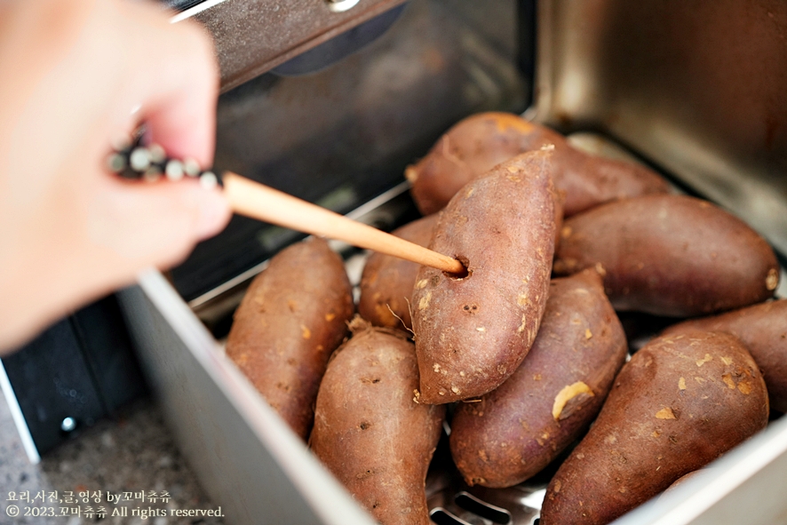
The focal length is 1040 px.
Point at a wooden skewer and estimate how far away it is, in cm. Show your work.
Location: (324, 223)
Edges: (225, 187), (466, 271)
Apparent size = √((466 − 225)² + (271 − 187)²) = 255 px
Actual size ≈ 8.8 cm
Distance from the camera = focal length × actual size / apparent size = 1040 × 8.8 / 255 = 35.9 cm
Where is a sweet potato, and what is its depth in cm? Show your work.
Location: (512, 142)
Edges: (409, 167), (666, 183)
Apparent size = √((666 − 409)² + (183 − 167)²) = 257 px
Actual size ≈ 15.3 cm
Distance from the camera = focal length × actual size / apparent size = 1040 × 15.3 / 257 = 61.9 cm
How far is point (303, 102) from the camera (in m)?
0.616
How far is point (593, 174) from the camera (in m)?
0.620
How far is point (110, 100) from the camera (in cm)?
32.1
